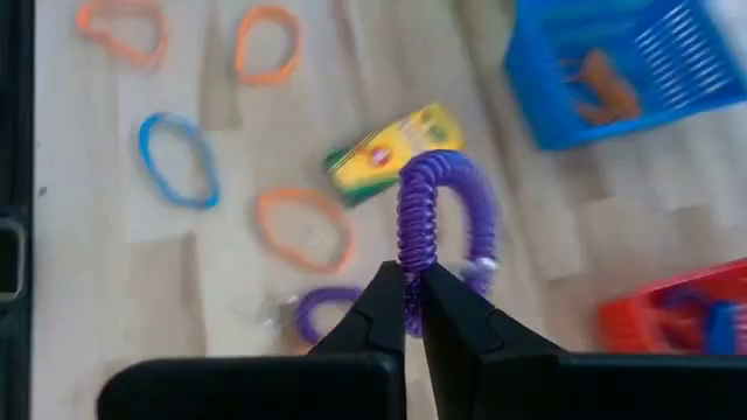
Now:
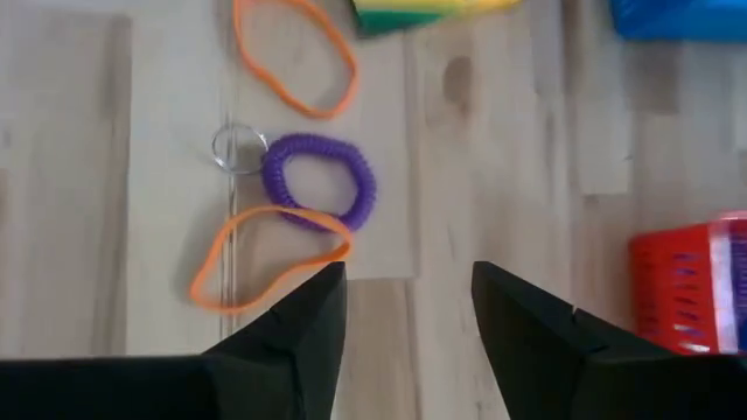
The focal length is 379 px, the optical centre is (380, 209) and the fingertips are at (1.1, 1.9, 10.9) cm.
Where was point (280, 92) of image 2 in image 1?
[300, 260]
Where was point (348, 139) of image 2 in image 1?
[350, 283]
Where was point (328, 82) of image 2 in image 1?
[332, 243]
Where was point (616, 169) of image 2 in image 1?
[569, 253]
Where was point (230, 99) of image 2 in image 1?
[268, 274]
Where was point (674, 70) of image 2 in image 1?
[596, 165]
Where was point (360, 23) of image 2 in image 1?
[347, 196]
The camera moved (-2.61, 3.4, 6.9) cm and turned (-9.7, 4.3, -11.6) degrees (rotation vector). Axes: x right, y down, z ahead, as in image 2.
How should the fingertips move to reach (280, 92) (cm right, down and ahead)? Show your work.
Match in image 1: (300, 260)
Lens distortion: small
Without the rotation = (300, 260) rotated by (9.7, -4.3, 11.6) degrees = (268, 176)
Shift in y = 176 − 92 = 84 px
Pixels from centre = 176 − 209 = -33 px
Depth = (focal length × move down − pixels from centre × move ahead) / shift = (379 × 3.4 − (-33) × 6.9) / 84 = (1288.6 − (-227.7)) / 84 = 1516.3 / 84 = 18.1 cm
Right of the camera = (x − centre x) × depth / focal length = (280 − 380) × 18.1 / 379 = -4.8 cm
Down from the camera = (y − centre y) × depth / focal length = (92 − 209) × 18.1 / 379 = -5.6 cm
Offset = (right, down, depth) − fingertips = (-4.8, -5.6, 18.1) − (1.1, 1.9, 10.9) = (-5.9, -7.5, 7.2) cm
If I closed now, would that point be between the fingertips? no
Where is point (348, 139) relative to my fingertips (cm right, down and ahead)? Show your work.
Match in image 1: (350, 283)
Lens distortion: small
Without the rotation = (350, 283) rotated by (9.7, -4.3, 11.6) degrees = (314, 208)
Shift in y = 208 − 139 = 69 px
Pixels from centre = 208 − 209 = -1 px
Depth = (focal length × move down − pixels from centre × move ahead) / shift = (379 × 3.4 − (-1) × 6.9) / 69 = (1288.6 − (-6.9)) / 69 = 1295.5 / 69 = 18.8 cm
Right of the camera = (x − centre x) × depth / focal length = (348 − 380) × 18.8 / 379 = -1.6 cm
Down from the camera = (y − centre y) × depth / focal length = (139 − 209) × 18.8 / 379 = -3.5 cm
Offset = (right, down, depth) − fingertips = (-1.6, -3.5, 18.8) − (1.1, 1.9, 10.9) = (-2.7, -5.4, 7.9) cm
If I closed now, would that point be between the fingertips? no
